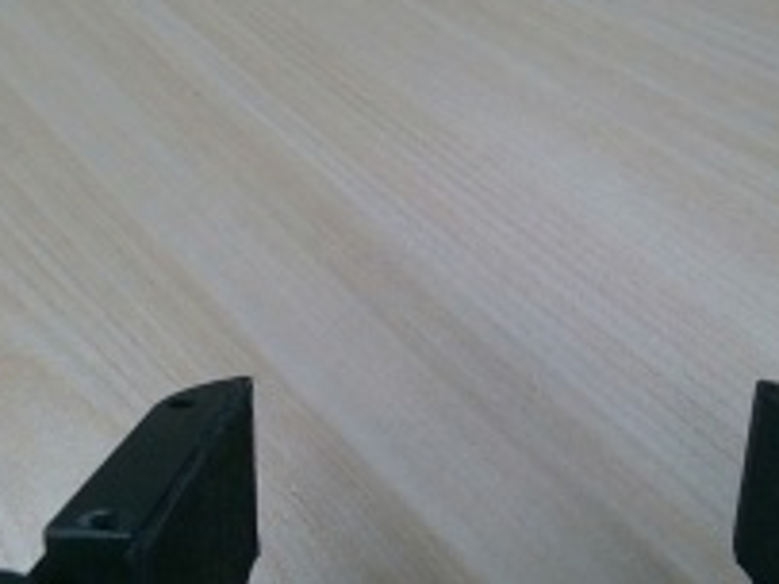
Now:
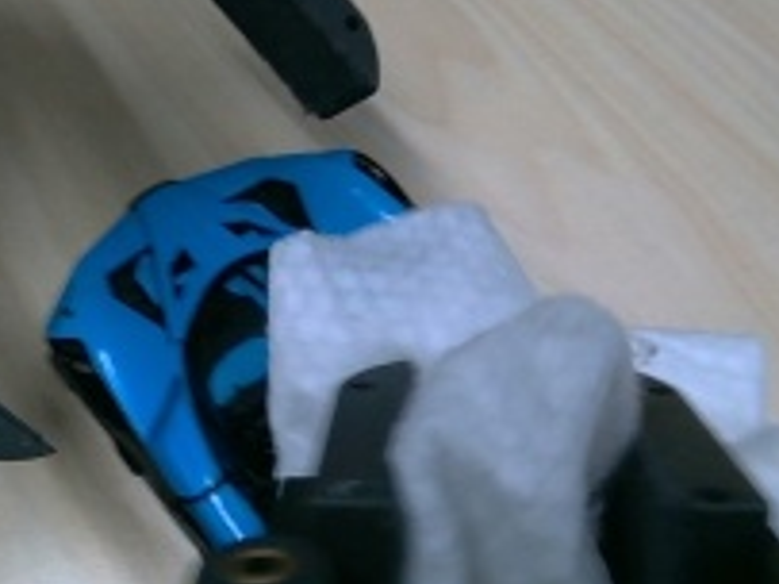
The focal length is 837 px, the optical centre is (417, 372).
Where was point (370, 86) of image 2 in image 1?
moved
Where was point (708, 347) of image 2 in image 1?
out of view
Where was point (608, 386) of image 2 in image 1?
out of view
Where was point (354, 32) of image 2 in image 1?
moved
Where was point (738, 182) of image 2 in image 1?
out of view
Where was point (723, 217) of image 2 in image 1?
out of view
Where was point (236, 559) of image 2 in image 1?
on the gripper
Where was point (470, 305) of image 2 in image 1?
out of view
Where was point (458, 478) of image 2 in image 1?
out of view
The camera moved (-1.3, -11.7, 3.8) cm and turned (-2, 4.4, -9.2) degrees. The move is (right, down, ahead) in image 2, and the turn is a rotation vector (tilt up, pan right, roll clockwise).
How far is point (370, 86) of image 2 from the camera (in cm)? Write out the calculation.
Match in image 1: it moved, so can't triangulate
Depth ≈ 15.5 cm
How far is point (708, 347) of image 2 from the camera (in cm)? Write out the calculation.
Match in image 1: out of view, so can't triangulate
Depth ≈ 9.7 cm
